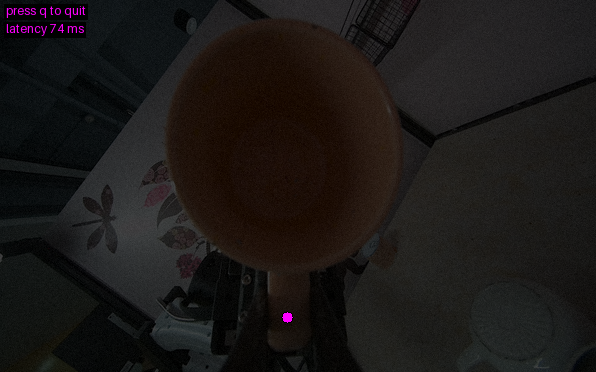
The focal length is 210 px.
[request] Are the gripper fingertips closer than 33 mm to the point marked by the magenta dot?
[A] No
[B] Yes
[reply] B
